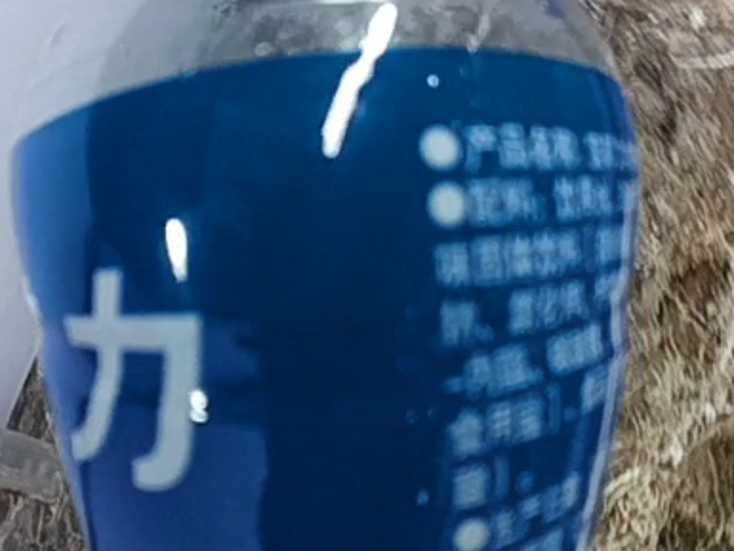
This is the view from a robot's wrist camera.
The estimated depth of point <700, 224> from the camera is 0.318 m.
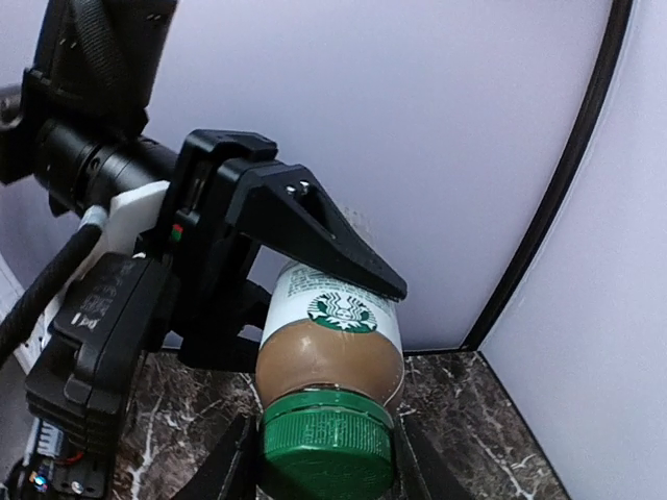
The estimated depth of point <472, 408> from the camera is 0.589 m.
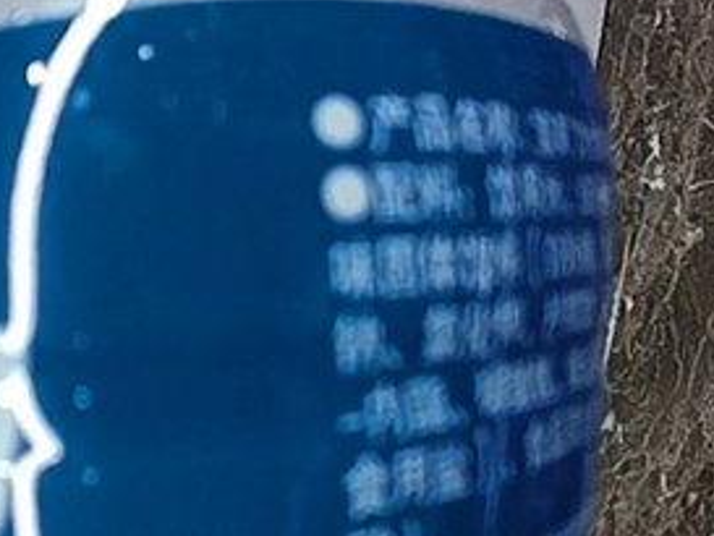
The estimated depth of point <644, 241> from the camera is 0.555 m.
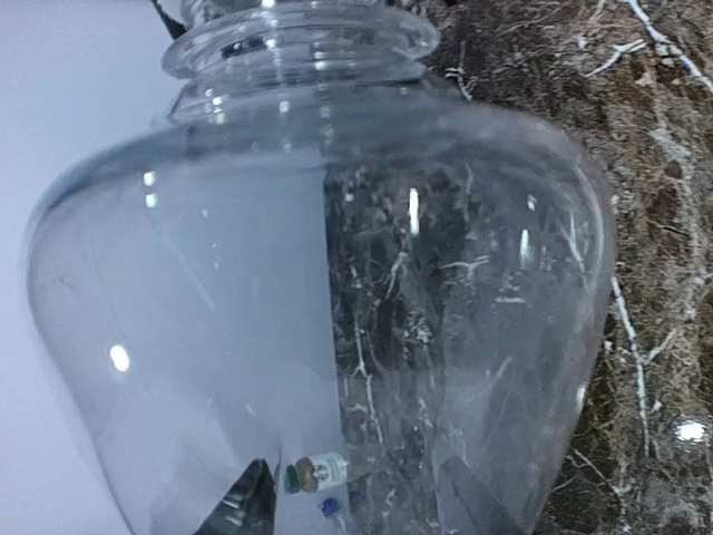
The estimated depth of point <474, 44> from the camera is 0.398 m.
